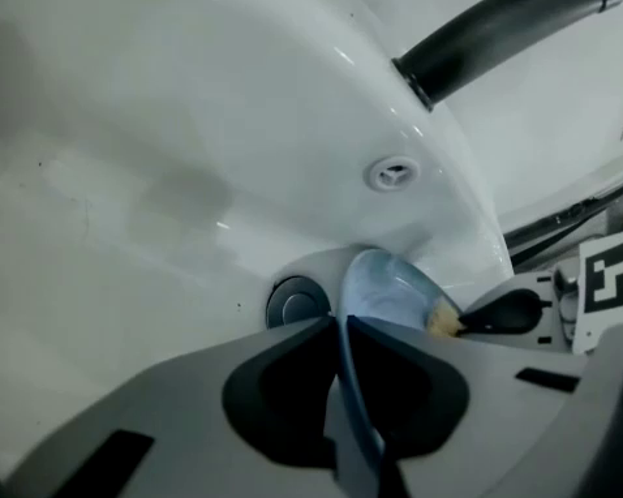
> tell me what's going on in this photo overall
a two-fingered gripper is reaching down into a glossy white sink basin, with a pale bluish object between its fingers. there's a round dark drain plug and an overflow hole in the basin, and part of a dark faucet at the top. a black and white printed marker shows at the right edge.
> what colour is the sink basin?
the basin is white.
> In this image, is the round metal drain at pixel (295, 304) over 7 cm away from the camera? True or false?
true
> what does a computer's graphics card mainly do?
it handles the calculations needed to draw images and video on the screen.
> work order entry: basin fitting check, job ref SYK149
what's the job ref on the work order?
it's SYK149
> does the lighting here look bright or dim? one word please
dim
